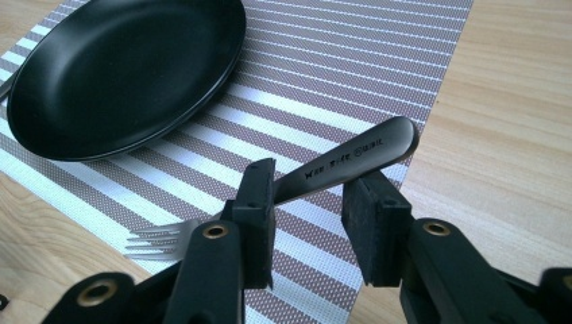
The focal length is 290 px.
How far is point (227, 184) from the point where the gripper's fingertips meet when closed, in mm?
99

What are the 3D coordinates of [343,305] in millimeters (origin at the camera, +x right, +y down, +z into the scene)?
(30, 75, 152)

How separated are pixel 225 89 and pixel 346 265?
162mm

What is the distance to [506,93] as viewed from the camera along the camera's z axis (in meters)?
0.189

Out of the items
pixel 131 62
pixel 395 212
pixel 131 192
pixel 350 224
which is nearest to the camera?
pixel 395 212

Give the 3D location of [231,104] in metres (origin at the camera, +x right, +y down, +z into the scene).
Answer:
(-0.043, -0.045, 0.231)

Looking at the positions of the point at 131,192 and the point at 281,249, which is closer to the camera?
the point at 281,249

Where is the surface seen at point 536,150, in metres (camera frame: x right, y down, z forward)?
(0.146, -0.007, 0.170)

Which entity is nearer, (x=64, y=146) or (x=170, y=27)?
(x=64, y=146)

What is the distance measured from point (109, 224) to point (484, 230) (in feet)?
0.766

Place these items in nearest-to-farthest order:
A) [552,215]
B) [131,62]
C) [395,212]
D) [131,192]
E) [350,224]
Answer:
1. [395,212]
2. [350,224]
3. [552,215]
4. [131,192]
5. [131,62]

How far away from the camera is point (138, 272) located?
0.182m

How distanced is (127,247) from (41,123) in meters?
0.136

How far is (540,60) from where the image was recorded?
0.643 feet

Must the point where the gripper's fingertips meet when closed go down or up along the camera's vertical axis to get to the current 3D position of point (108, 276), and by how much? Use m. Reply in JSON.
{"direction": "down", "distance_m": 0.016}

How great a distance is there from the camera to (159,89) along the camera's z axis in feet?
0.794

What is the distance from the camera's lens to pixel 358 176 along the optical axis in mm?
84

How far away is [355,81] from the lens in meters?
0.217

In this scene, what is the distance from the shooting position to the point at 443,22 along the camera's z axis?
0.227m

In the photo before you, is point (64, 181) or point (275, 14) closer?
point (64, 181)

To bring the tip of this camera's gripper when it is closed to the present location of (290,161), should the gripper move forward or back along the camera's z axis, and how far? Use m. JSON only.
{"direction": "forward", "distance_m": 0.085}

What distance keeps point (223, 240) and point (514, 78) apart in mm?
222

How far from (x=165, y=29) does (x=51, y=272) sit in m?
0.221

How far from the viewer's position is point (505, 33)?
21.1 cm

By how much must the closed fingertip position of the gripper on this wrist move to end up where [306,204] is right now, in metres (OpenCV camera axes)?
(0.004, 0.020, 0.069)

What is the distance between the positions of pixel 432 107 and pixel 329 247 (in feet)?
0.381

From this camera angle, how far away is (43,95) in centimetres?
25.6
